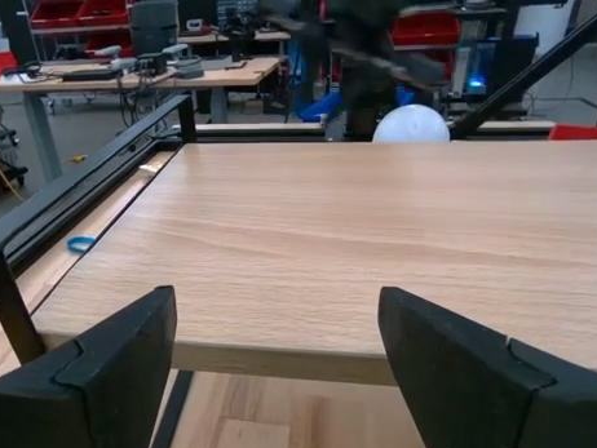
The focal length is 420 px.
Counting only the direction the gripper points, the wooden board @ (502, 226) is ahead of the jaw tips by eight centimetres.
To reach the wooden board @ (502, 226), the hand has to go right.
